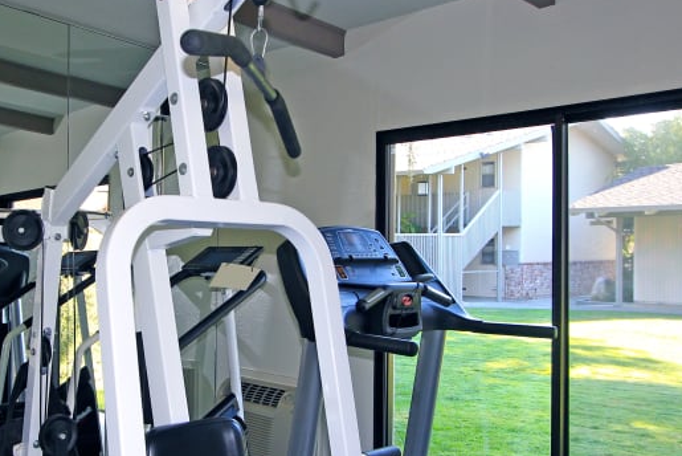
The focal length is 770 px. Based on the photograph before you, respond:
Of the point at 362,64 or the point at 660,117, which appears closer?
the point at 660,117

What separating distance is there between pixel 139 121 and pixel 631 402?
2370 millimetres

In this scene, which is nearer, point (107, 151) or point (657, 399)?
point (107, 151)

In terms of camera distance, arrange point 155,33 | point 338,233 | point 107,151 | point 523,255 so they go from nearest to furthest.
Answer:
point 107,151, point 338,233, point 523,255, point 155,33

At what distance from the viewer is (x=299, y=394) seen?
9.51 ft

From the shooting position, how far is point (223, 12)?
1718 millimetres

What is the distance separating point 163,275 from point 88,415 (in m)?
0.73

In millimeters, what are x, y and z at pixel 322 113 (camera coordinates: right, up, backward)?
(-114, 634, -4348)

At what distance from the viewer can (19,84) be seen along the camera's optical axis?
13.8 ft

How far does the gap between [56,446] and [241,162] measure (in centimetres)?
93

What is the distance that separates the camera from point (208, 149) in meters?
1.76

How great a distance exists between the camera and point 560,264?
3.46 meters

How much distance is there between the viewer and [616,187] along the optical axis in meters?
3.39

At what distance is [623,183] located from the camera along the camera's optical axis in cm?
338

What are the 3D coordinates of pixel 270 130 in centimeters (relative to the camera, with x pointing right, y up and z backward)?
(-43, 58, -461)

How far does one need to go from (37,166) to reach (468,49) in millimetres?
2500

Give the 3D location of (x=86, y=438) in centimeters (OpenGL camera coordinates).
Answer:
(-84, -69, -244)

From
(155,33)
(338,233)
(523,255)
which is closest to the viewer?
(338,233)

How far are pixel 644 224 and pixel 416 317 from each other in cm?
112

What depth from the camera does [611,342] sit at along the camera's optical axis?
11.0ft

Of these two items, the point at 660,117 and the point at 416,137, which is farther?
the point at 416,137

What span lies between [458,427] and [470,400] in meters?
0.15

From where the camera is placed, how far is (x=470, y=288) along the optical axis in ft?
12.7
